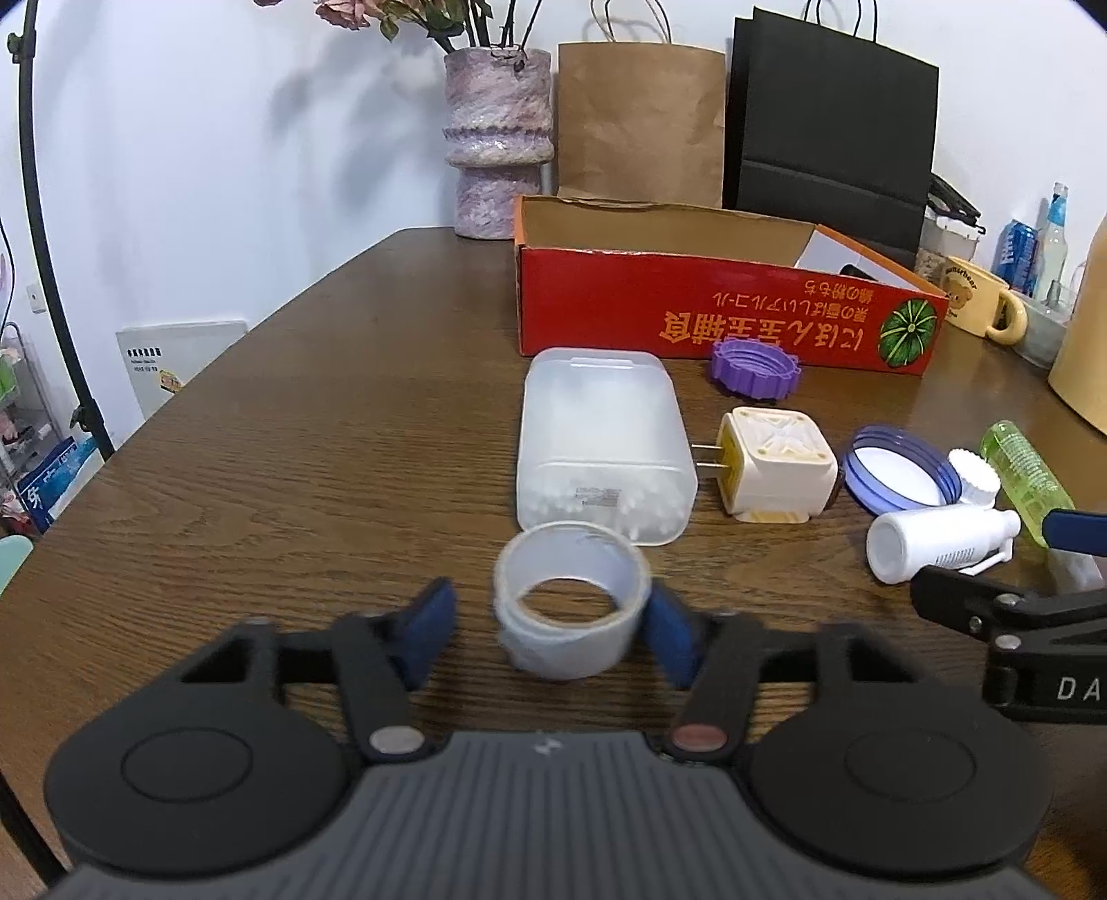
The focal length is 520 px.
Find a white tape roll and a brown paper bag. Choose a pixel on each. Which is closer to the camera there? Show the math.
White tape roll: pixel (559, 651), depth ≈ 13.4 cm
Brown paper bag: pixel (640, 111), depth ≈ 50.7 cm
Comparison: 13.4 < 50.7
Closer: white tape roll
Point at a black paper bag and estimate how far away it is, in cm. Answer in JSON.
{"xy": [831, 117], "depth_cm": 43.2}
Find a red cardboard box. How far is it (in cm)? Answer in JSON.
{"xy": [663, 279], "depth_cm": 28.8}
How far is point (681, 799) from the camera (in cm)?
4.7
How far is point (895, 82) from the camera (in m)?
0.379
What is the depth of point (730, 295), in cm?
29.5
